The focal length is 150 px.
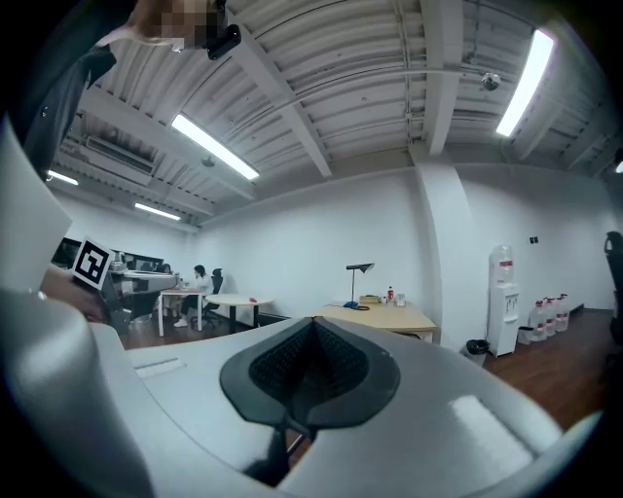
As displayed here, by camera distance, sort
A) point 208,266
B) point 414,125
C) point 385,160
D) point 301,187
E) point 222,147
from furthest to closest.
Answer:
1. point 208,266
2. point 301,187
3. point 385,160
4. point 414,125
5. point 222,147

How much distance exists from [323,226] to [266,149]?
1558 millimetres

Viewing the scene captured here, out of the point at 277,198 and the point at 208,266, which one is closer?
the point at 277,198

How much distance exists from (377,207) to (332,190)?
0.79m

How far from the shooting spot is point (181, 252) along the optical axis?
388.1 cm

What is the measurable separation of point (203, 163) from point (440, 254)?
3112 millimetres

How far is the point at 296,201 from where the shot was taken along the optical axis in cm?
259.7

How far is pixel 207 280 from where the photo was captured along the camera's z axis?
2.48 meters

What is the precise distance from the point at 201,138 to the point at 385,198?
2.40m

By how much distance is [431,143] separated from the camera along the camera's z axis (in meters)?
1.37

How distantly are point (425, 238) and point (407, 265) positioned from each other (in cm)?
43.0

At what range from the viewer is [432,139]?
4.333ft

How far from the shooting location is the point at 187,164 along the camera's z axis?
2079 millimetres

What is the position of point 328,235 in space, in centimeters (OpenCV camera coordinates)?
(20.5, -13.7, 222.9)

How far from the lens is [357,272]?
6.441 ft

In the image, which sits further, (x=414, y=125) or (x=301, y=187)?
(x=301, y=187)

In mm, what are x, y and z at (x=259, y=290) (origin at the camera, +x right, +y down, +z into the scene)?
(-1045, 856, 2587)

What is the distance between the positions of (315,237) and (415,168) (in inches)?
72.73

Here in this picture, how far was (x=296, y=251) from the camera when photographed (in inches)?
94.96

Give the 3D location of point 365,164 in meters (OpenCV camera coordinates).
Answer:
(0.795, -1.266, 2.090)

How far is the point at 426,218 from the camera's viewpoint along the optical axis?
1.66 meters

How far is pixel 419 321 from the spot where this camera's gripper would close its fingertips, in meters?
1.16

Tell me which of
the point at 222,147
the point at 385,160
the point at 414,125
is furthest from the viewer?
the point at 385,160

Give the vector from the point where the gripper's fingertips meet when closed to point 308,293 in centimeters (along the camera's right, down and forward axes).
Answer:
(-10.2, 69.7, 209.1)

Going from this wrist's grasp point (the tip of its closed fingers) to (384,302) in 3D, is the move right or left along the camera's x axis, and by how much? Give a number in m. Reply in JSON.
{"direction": "right", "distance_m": 0.862}

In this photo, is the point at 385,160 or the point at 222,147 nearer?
the point at 222,147

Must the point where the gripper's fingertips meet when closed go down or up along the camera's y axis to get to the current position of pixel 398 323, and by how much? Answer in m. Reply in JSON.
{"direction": "down", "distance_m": 0.494}
